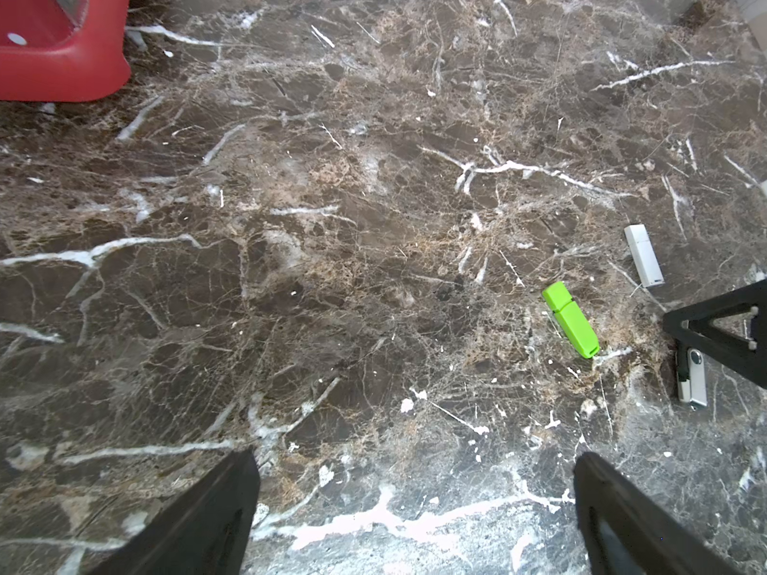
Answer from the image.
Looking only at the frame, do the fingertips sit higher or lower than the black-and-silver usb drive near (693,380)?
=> lower
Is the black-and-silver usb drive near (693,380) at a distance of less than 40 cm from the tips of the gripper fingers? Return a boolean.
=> true
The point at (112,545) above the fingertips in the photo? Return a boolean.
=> false
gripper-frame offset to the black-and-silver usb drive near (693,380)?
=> right 23.9 cm, down 10.1 cm, forward 14.7 cm
